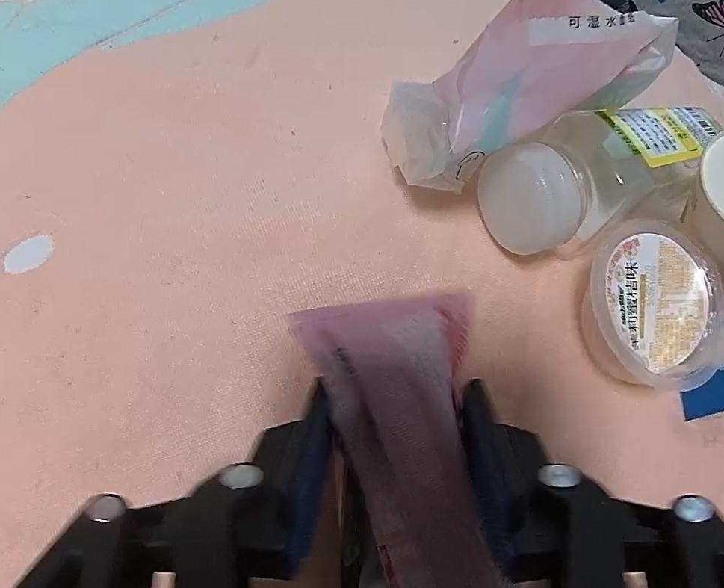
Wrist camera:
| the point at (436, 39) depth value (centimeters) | 24.3 |
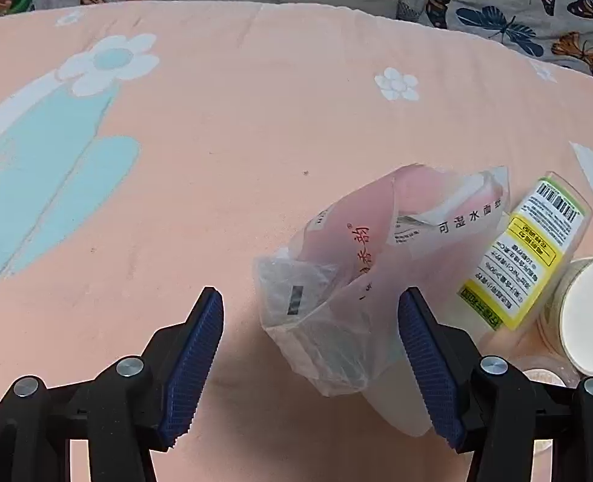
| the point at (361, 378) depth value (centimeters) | 13.0 |
